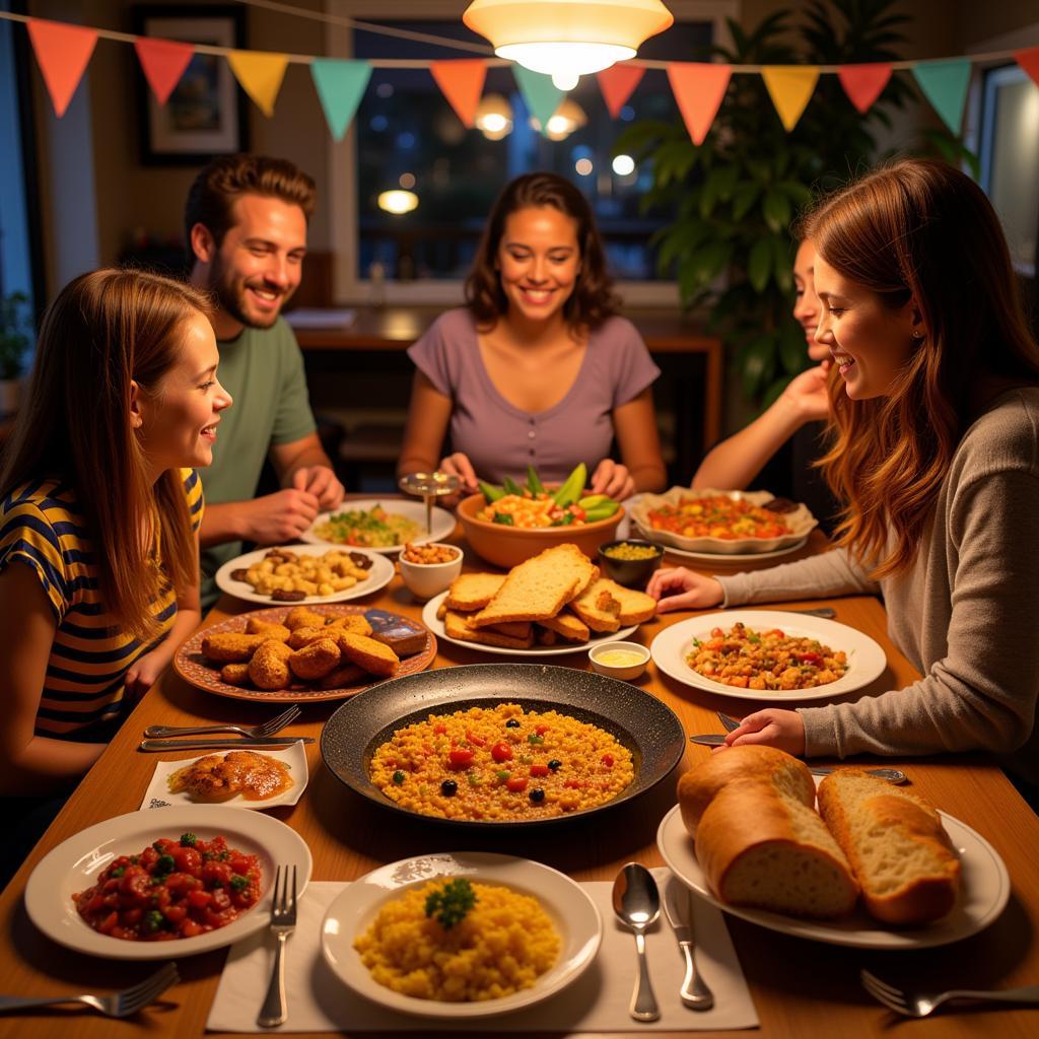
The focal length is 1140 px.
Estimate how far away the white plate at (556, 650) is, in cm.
176.9
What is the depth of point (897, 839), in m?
1.08
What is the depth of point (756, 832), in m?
1.06
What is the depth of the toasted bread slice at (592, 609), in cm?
179.5
